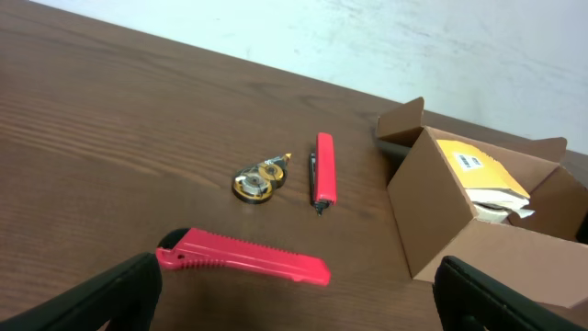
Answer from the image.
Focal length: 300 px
3 inches forward along the gripper axis — would that still leave it short of the box at <527, 253>? yes
If I wanted my jaws lined up with the box at <527, 253>, how far would I slide sideways? Reply in plain English. Laterally, the box at <527, 253> lies away from the gripper tips by 8.1 inches right.
